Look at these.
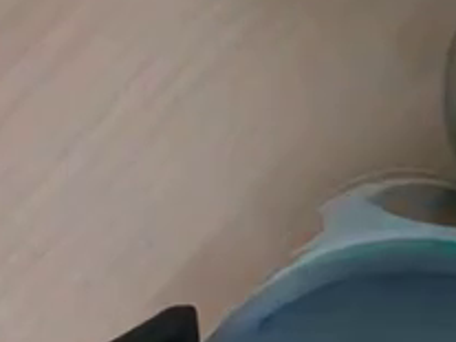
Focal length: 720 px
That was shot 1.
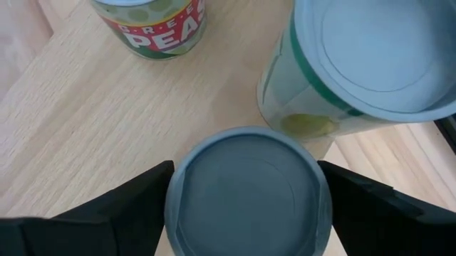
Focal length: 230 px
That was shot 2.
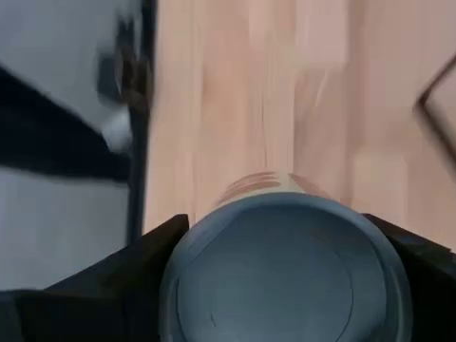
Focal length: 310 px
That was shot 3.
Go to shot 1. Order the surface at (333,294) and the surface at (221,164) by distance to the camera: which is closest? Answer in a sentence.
The surface at (333,294) is closest.
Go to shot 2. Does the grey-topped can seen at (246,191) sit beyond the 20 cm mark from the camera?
no
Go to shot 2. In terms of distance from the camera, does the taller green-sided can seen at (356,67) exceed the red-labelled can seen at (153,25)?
no
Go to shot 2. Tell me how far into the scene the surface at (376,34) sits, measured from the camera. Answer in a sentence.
That's 7.7 cm.
